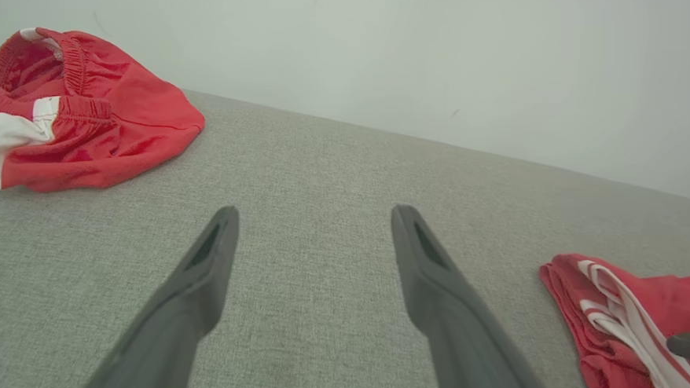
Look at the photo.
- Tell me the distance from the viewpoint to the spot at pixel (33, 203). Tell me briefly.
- The distance from the camera to the spot at pixel (33, 203) is 9.0 in.
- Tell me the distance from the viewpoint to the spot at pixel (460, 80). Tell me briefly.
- The distance from the camera to the spot at pixel (460, 80) is 25.3 in.
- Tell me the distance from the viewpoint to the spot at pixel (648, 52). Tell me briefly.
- The distance from the camera to the spot at pixel (648, 52) is 25.2 in.
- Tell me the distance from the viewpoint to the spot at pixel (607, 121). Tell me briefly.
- The distance from the camera to the spot at pixel (607, 121) is 27.6 in.
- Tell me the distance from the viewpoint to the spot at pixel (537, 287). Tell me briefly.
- The distance from the camera to the spot at pixel (537, 287) is 11.4 in.
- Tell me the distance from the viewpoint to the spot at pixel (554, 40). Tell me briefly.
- The distance from the camera to the spot at pixel (554, 40) is 24.4 in.
